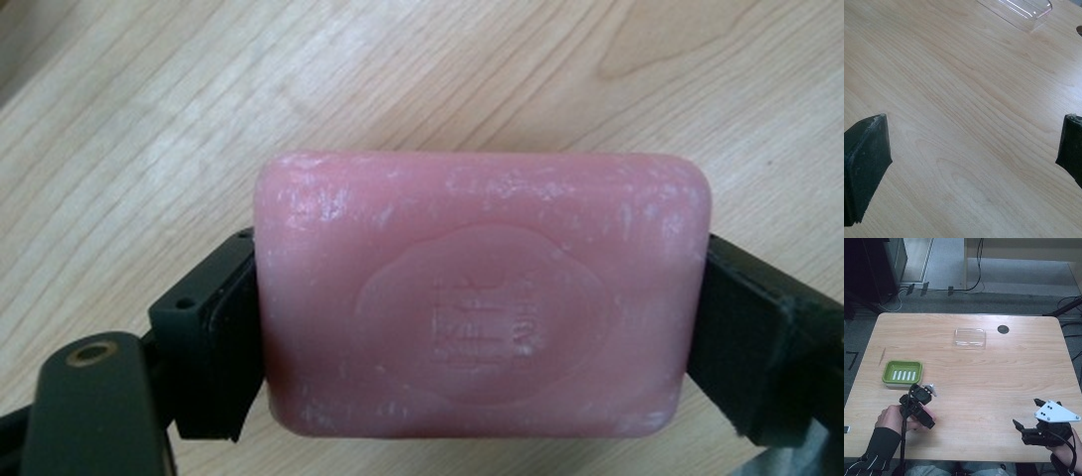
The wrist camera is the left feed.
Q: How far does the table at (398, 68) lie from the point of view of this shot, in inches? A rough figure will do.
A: 4 in
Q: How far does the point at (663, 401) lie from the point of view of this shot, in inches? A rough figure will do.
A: 3 in
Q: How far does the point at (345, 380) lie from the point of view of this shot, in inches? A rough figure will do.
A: 3 in
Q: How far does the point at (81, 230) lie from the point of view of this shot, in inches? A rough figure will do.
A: 5 in
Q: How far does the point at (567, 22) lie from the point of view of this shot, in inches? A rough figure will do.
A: 4 in
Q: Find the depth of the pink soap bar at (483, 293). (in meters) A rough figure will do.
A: 0.07 m
